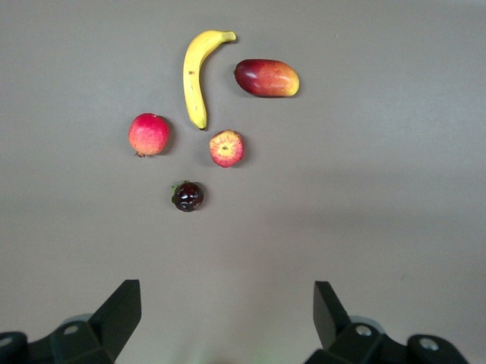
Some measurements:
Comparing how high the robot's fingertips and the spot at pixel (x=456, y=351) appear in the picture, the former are higher.
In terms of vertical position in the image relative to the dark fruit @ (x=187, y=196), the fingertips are further down.
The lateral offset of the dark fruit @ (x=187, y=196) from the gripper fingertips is 10.3 cm to the left.
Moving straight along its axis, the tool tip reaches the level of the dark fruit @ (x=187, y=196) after 41.6 cm.
